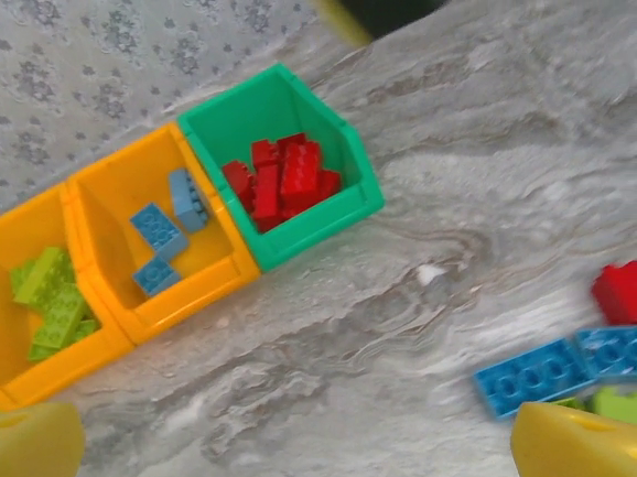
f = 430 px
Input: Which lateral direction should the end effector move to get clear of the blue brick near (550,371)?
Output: left
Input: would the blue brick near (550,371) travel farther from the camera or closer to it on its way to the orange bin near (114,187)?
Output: farther
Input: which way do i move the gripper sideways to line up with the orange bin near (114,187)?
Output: left
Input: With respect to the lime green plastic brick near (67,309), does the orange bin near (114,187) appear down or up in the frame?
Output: up
